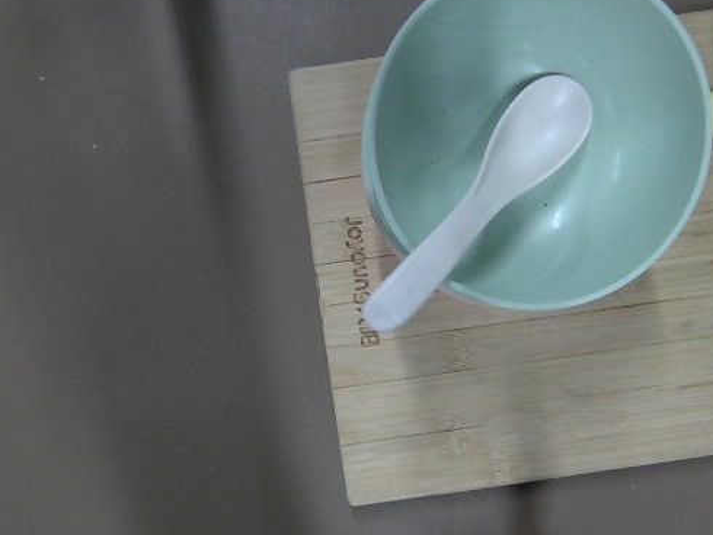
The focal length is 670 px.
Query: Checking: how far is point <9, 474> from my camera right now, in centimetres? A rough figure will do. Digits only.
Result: 37
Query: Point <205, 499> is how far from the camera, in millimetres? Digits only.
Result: 368
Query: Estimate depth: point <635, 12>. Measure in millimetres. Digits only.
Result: 266
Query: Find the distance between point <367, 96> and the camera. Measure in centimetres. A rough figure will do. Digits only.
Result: 37
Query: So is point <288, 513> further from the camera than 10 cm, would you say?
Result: Yes.
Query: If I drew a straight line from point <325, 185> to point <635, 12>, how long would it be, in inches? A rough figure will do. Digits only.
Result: 7
